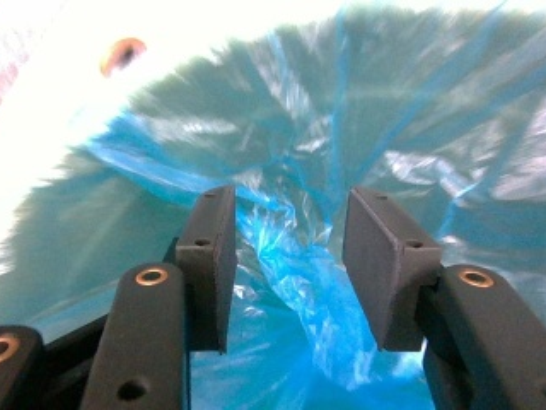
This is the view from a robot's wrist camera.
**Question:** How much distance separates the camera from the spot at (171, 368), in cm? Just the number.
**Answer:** 5.0

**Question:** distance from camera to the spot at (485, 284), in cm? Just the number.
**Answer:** 7.2

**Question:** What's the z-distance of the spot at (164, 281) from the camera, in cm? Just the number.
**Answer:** 7.0

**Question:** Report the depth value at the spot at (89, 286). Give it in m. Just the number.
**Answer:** 0.284

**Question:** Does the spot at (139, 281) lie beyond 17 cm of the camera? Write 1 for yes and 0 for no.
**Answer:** 0

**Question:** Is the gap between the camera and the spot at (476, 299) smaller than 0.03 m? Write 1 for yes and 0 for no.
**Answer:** 0

